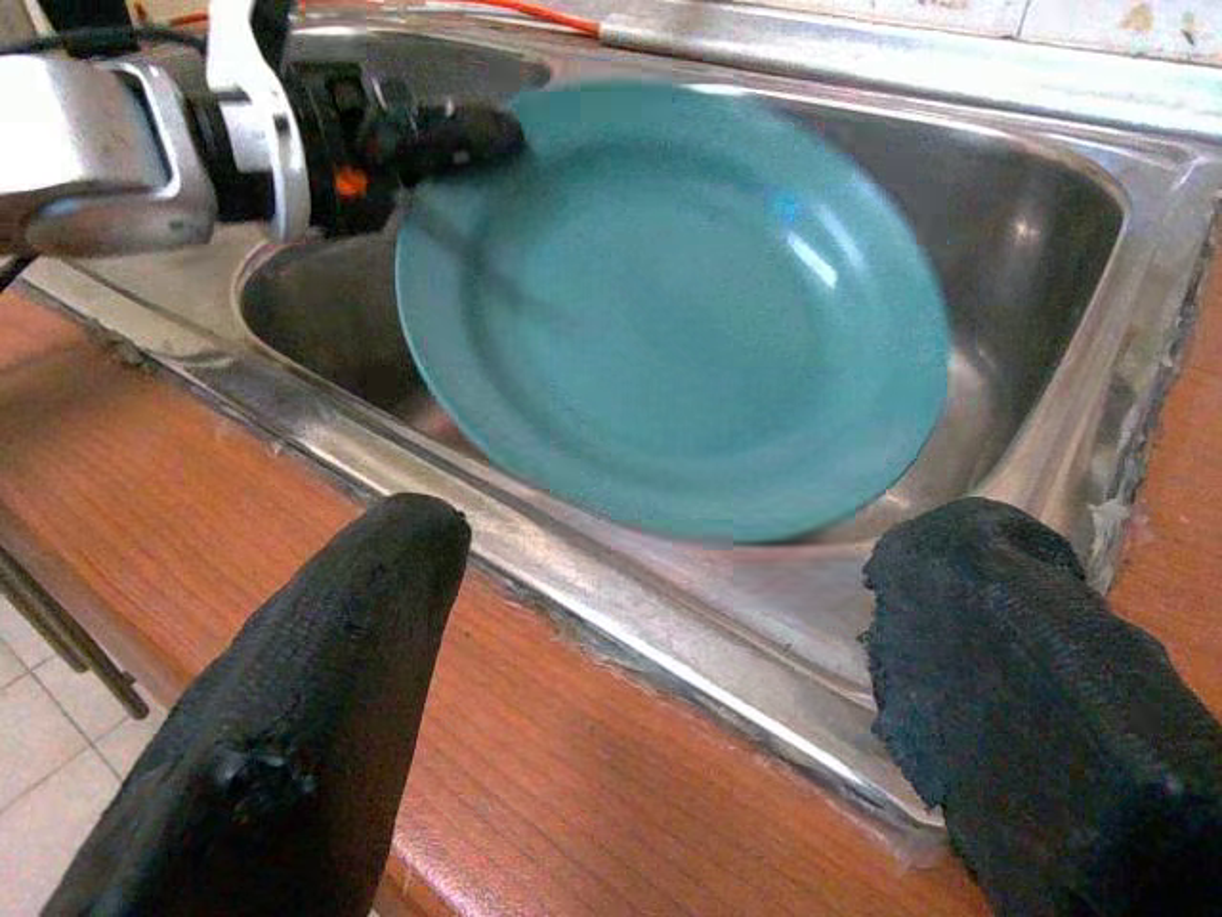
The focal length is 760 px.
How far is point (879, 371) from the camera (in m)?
0.264
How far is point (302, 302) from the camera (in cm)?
37.9
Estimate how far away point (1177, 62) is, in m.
0.436
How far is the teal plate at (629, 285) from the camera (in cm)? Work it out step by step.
True size ≈ 20.1 cm
Edges: (420, 187), (931, 427)
Size in the image = √((931 − 420)² + (427 − 187)²) = 565 px
Distance from the camera = focal length × true size / size in the image = 760 × 20.1 / 565 = 27.0 cm
